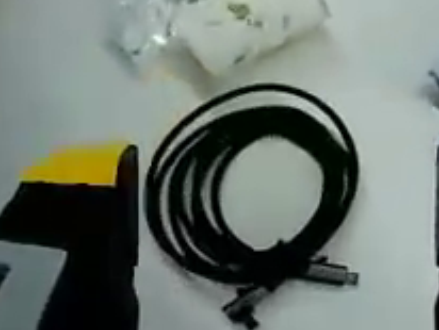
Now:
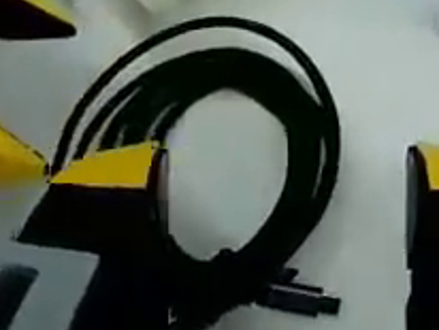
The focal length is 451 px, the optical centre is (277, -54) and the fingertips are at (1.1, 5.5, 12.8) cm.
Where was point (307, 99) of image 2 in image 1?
[334, 142]
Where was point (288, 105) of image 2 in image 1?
[320, 147]
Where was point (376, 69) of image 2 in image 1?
[378, 123]
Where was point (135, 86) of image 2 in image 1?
[202, 132]
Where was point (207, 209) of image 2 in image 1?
[260, 218]
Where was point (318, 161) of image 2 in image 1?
[343, 186]
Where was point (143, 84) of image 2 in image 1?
[209, 130]
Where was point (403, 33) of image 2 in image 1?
[396, 98]
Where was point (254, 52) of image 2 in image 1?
[295, 108]
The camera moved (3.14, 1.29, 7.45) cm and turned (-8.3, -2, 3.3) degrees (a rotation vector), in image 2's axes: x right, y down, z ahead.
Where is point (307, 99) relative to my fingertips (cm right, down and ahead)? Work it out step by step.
Same point in image 1: (334, 142)
Lens distortion: too large to triangulate
Depth ~ 15.5 cm
Right of the camera ~ 1.1 cm
Down from the camera ~ 5.5 cm
Offset = (right, down, depth) - fingertips = (1.1, 5.5, 15.5) - (1.1, 5.5, 12.8) = (0.0, 0.0, 2.7) cm
Between the fingers? no
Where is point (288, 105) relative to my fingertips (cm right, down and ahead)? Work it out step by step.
Same point in image 1: (320, 147)
Lens distortion: too large to triangulate
Depth ~ 15.8 cm
Right of the camera ~ 0.4 cm
Down from the camera ~ 5.8 cm
Offset = (right, down, depth) - fingertips = (0.4, 5.8, 15.8) - (1.1, 5.5, 12.8) = (-0.7, 0.3, 3.0) cm
Between the fingers? no
